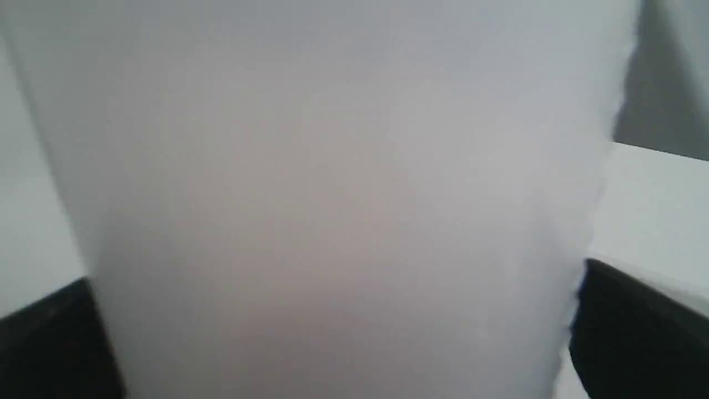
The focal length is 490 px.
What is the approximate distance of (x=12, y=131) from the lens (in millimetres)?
322

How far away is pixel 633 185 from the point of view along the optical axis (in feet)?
1.007

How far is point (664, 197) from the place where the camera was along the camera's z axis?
0.965 ft

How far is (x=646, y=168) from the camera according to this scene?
12.97 inches

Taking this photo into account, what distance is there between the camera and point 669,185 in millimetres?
308
